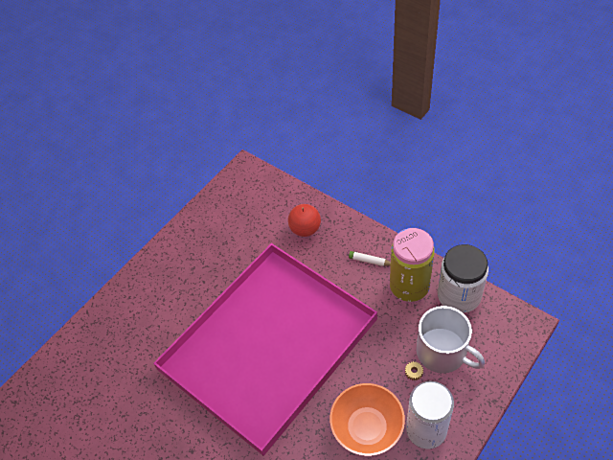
How far does the marker near (369, 259) lie from the point of view of this shot?
A) 7.72 m
B) 4.32 m
C) 2.41 m
D) 1.35 m
D

is the mug near (445, 336) behind the spot at (538, 303) depth-wise
A) Yes
B) No
B

Farther one, the jar near (463, 278) or the spot at (147, 225)?
A) the jar near (463, 278)
B) the spot at (147, 225)
B

Where along the depth axis is the gear near (414, 367), counting from the camera?
A) 1.22 m
B) 2.29 m
A

